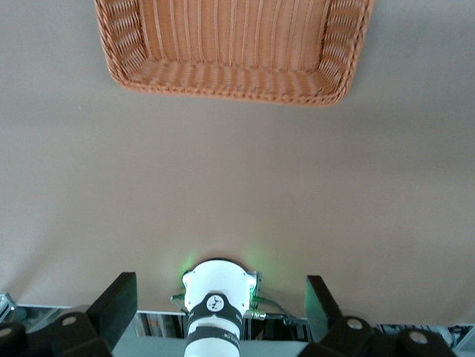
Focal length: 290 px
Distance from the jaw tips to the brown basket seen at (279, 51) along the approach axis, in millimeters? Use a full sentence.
The along-axis distance from the fingertips to the brown basket seen at (279, 51) works out to 291mm.
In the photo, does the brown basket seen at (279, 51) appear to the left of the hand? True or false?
false
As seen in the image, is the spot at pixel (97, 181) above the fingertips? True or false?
True.
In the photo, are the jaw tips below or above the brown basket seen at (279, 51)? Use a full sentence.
The jaw tips appear below the brown basket seen at (279, 51) in the photo.
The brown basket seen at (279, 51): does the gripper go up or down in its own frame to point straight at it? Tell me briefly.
Move the gripper up.
